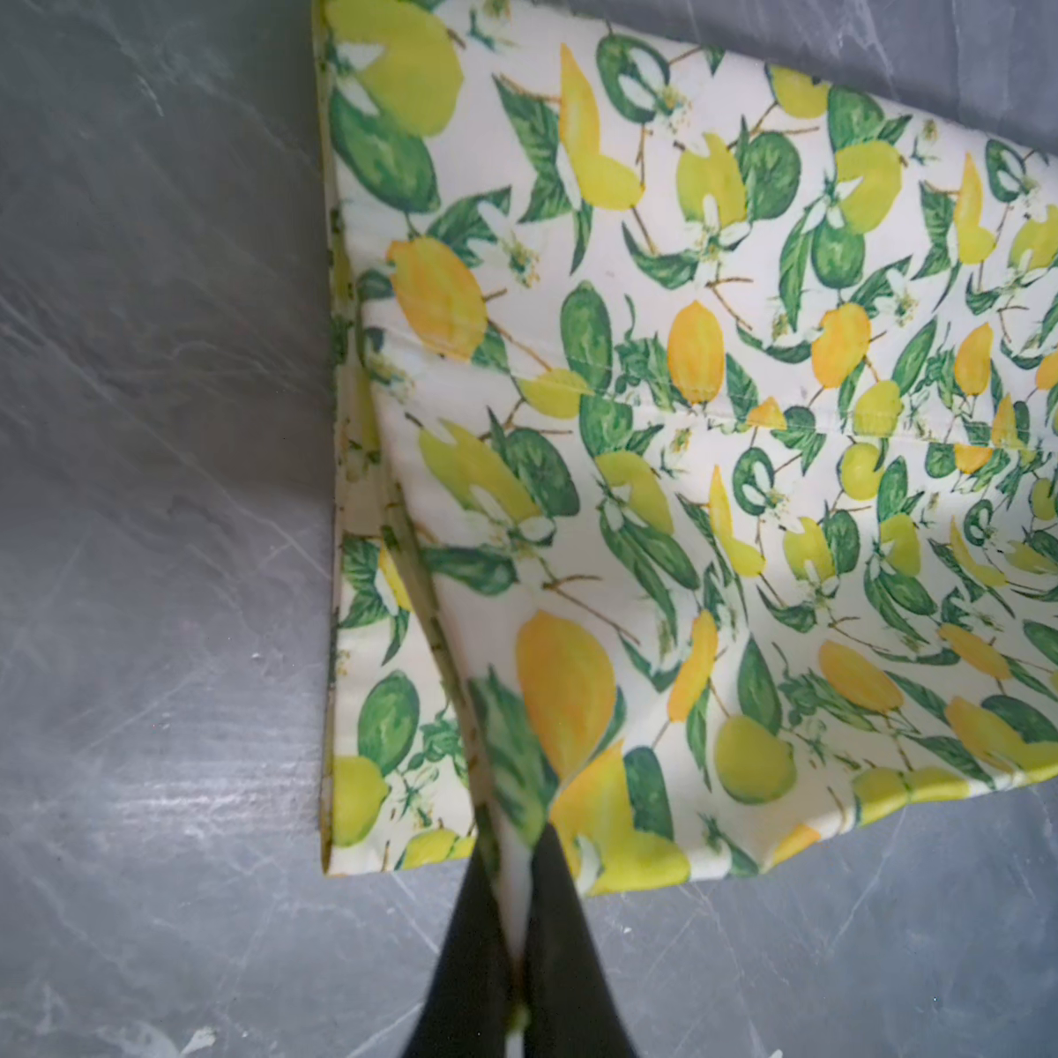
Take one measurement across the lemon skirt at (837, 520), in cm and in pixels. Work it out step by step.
Physical size ≈ 17.9 cm
Endpoints: (834, 84), (840, 834)
Size in pixels = √((840 - 834)² + (834 - 84)²) = 750 px
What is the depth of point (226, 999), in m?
0.156
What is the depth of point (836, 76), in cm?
19.0
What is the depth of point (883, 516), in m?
0.213
